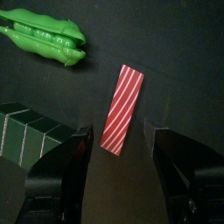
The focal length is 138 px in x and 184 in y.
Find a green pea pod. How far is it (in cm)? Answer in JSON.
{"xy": [49, 37], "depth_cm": 12.9}
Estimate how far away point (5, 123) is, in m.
0.128
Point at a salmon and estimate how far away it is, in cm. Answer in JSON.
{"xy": [122, 108], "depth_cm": 14.0}
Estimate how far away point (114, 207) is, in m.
0.161
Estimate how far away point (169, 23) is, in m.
0.138
